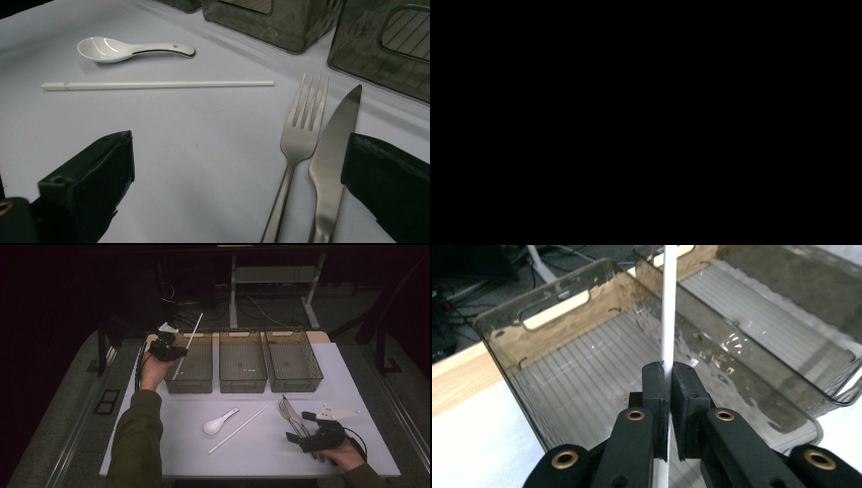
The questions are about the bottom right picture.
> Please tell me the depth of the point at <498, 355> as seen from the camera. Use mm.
About 201 millimeters.
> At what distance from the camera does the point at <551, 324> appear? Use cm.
26.1 centimeters from the camera.
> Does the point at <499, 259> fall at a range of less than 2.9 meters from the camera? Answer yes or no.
yes
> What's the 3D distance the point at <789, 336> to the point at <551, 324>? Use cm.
Roughly 30.2 centimeters.
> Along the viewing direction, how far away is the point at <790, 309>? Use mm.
About 307 millimeters from the camera.
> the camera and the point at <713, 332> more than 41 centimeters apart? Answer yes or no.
no
